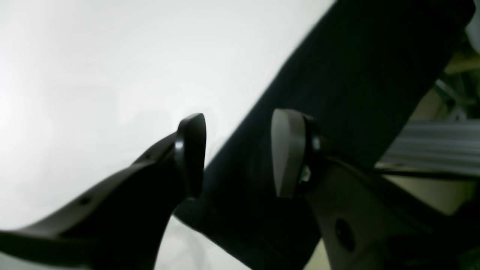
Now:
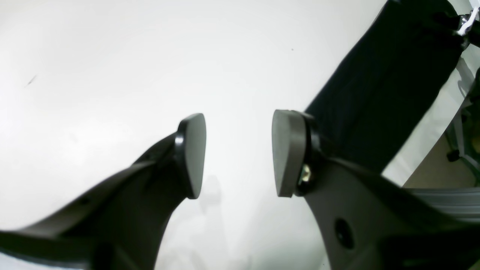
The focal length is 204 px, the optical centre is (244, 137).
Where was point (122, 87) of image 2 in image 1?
out of view
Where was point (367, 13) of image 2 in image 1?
out of view
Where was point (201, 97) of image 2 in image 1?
[108, 23]
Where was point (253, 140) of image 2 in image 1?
[205, 87]
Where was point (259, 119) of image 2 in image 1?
[211, 53]
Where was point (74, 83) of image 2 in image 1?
out of view
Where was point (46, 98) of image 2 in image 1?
out of view
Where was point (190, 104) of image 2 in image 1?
[90, 36]
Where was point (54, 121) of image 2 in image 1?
out of view
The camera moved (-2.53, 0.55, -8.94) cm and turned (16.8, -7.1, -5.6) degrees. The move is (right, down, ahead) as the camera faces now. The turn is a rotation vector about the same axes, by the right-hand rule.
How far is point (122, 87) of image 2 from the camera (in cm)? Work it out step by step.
In image 1: out of view, so can't triangulate
Estimated depth ≈ 27.9 cm
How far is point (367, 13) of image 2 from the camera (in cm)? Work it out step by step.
In image 1: out of view, so can't triangulate
Estimated depth ≈ 42.7 cm
